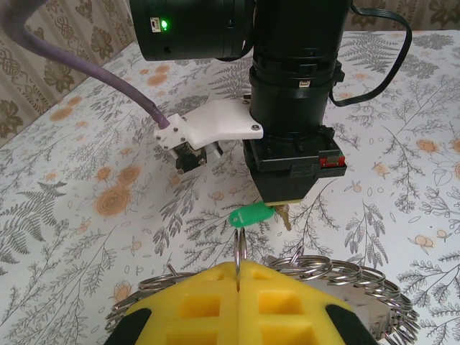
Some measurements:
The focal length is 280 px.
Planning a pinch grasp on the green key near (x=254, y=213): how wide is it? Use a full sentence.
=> The green key near (x=254, y=213) measures 0.019 meters across.
